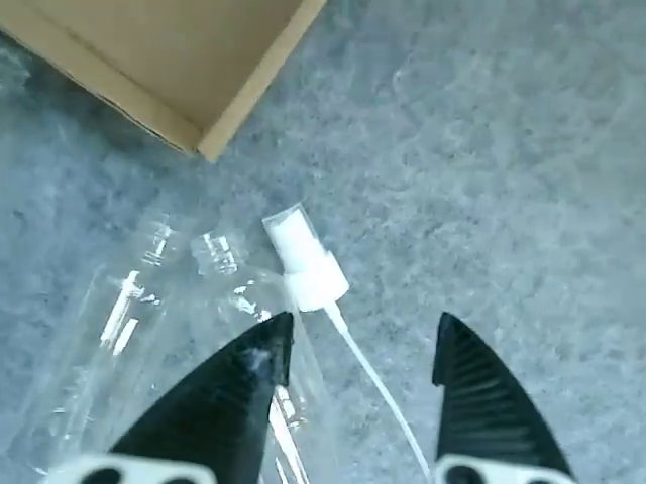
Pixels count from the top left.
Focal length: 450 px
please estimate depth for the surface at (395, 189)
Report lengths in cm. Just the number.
19.2
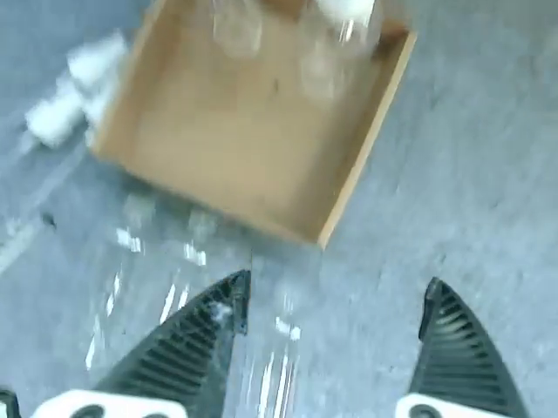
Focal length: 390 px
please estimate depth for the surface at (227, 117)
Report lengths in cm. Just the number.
27.1
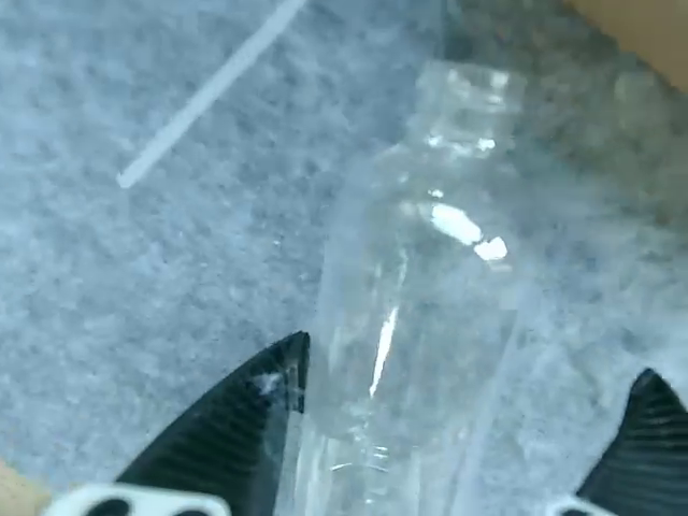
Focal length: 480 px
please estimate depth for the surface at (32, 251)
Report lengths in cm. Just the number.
12.3
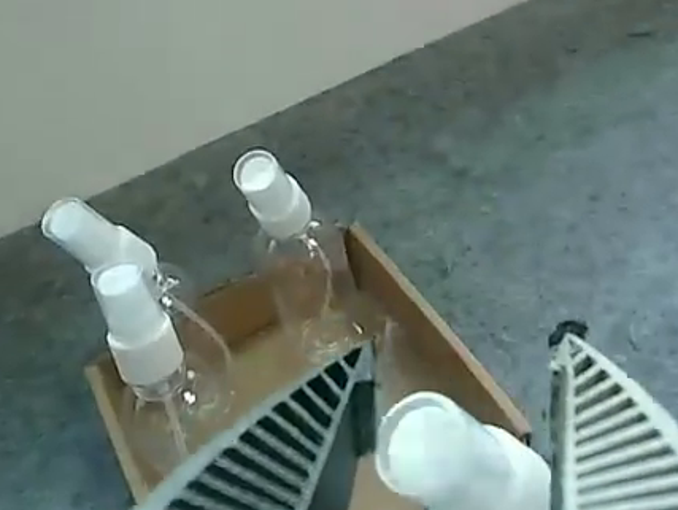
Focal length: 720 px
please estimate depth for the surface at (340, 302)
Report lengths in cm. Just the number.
35.7
